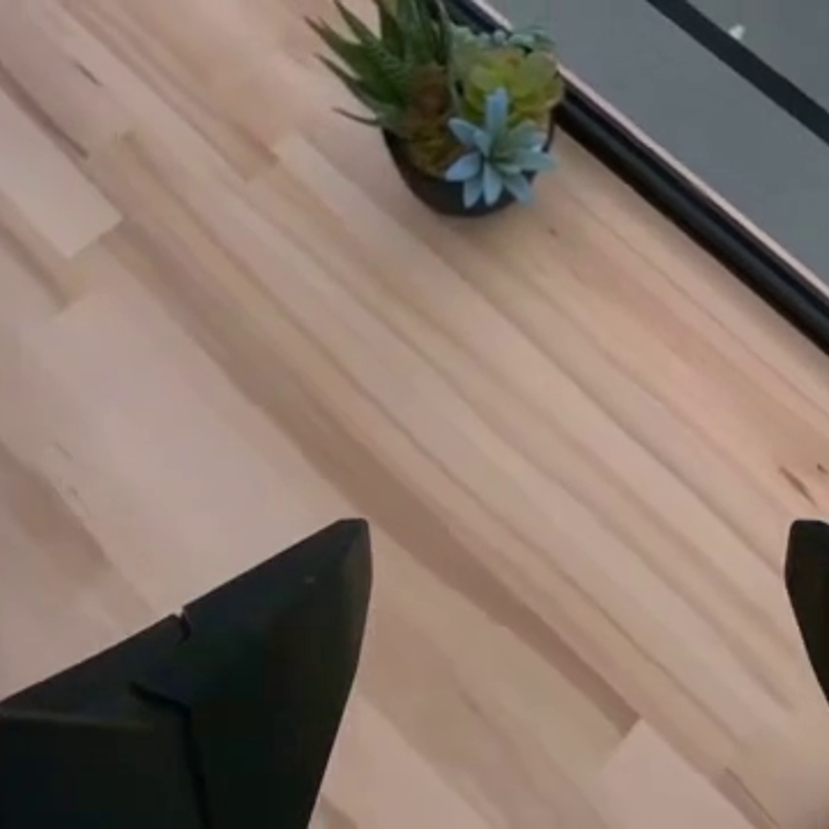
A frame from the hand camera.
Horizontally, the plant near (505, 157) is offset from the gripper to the left.
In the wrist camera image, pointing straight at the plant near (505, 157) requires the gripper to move up.
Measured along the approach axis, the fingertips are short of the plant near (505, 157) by 13.1 inches.
